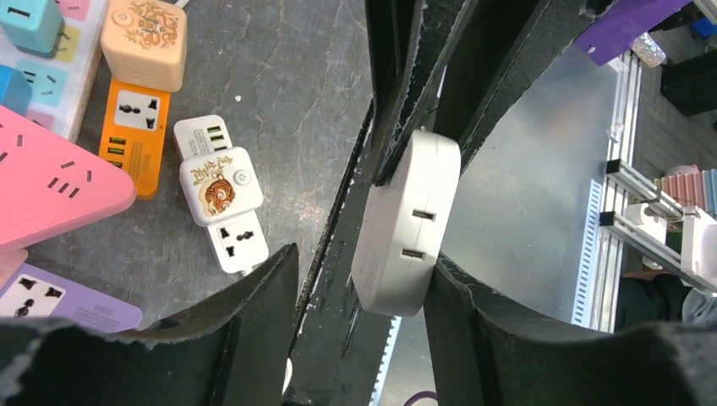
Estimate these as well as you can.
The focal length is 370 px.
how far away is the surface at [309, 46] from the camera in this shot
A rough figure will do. 46cm
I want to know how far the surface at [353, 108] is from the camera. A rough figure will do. 48cm
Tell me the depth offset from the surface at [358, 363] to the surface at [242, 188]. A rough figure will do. -12cm
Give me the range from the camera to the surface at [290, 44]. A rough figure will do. 45cm
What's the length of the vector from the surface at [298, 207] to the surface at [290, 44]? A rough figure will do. 20cm
